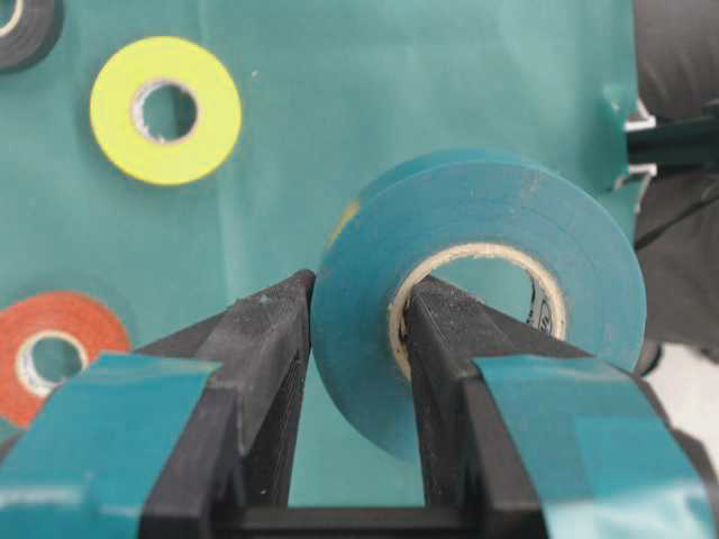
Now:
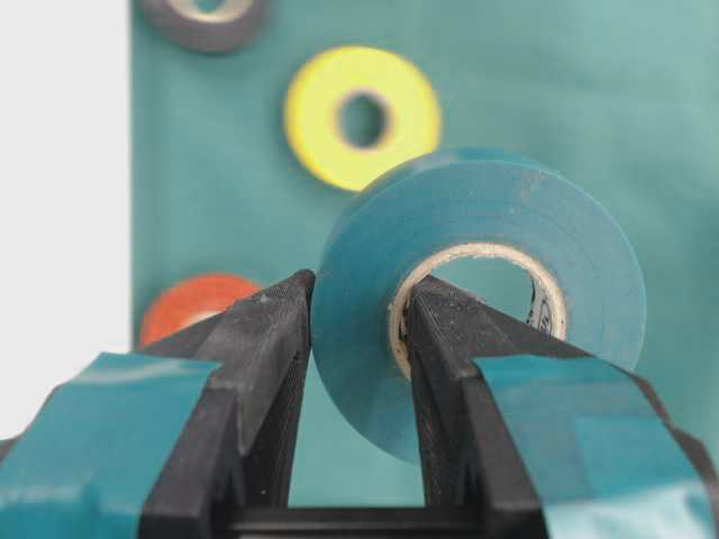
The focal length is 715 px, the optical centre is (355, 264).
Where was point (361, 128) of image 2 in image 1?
[169, 120]
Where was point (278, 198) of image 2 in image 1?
[99, 205]
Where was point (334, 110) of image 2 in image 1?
[133, 107]
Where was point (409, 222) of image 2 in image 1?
moved
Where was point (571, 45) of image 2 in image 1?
[371, 4]
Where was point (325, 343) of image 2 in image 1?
moved
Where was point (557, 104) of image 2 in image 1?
[369, 66]
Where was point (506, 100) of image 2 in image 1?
[315, 70]
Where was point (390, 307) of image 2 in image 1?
moved
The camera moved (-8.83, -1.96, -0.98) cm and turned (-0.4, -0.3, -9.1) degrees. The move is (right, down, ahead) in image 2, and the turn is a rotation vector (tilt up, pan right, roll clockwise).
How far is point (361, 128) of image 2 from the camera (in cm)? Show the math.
Match in image 1: (169, 120)
Lens distortion: small
With the camera's turn undone = (169, 120) rotated by (0.4, 0.3, 9.1) degrees = (198, 88)
Parallax in x = 198 - 361 = -163 px
Pixels from centre = 198 - 355 = -157 px
Depth = (focal length * move right - pixels from centre * move ahead) / parallax = (715 * (-8.83) - (-157) * (-0.98)) / (-163) = (-6313.45 - 153.86) / (-163) = -6467.31 / (-163) = 39.7 cm
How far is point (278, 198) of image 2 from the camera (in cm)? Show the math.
Match in image 1: (99, 205)
Lens distortion: small
With the camera's turn undone = (99, 205) rotated by (0.4, 0.3, 9.1) degrees = (116, 161)
Parallax in x = 116 - 278 = -162 px
Pixels from centre = 116 - 355 = -239 px
Depth = (focal length * move right - pixels from centre * move ahead) / parallax = (715 * (-8.83) - (-239) * (-0.98)) / (-162) = (-6313.45 - 234.22) / (-162) = -6547.67 / (-162) = 40.4 cm
